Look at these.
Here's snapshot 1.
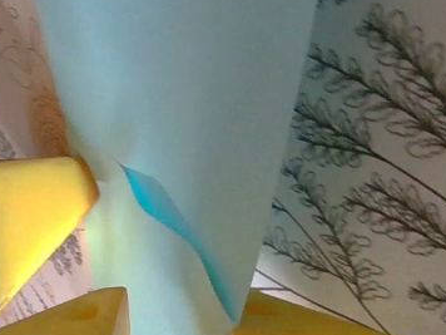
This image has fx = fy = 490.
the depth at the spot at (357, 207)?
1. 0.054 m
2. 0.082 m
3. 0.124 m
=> 2
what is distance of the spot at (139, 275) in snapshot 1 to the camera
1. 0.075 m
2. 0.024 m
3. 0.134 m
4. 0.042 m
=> 3
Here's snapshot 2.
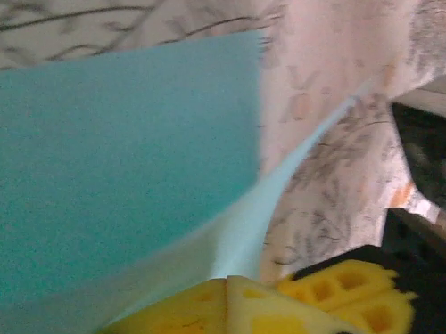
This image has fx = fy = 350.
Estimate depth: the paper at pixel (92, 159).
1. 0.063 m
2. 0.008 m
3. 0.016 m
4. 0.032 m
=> 1
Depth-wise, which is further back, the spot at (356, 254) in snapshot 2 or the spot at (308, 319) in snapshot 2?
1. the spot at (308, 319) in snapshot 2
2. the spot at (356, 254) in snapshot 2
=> 2
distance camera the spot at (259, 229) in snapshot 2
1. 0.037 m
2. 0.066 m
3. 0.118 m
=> 3
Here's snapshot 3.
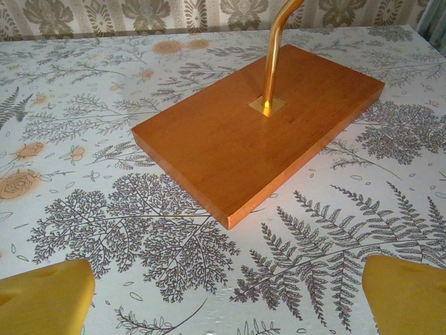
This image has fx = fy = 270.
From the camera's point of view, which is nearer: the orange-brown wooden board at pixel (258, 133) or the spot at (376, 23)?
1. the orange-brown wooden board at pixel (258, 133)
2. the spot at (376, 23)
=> 1
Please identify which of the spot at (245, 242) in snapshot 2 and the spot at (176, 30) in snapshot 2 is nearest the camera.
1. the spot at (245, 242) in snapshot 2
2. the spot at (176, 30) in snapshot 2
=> 2
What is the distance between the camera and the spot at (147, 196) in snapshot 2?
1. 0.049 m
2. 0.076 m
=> 2
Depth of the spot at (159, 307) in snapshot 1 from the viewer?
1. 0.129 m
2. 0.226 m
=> 1
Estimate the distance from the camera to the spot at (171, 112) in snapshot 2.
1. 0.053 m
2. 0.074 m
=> 2
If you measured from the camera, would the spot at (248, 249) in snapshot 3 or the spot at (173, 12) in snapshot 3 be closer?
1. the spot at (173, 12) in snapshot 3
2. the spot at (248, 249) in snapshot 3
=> 2
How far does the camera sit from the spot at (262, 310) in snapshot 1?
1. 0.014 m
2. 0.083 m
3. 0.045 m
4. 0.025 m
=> 2
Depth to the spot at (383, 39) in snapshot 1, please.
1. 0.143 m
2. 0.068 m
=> 2
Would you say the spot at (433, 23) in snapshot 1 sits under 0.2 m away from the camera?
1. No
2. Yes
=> 2
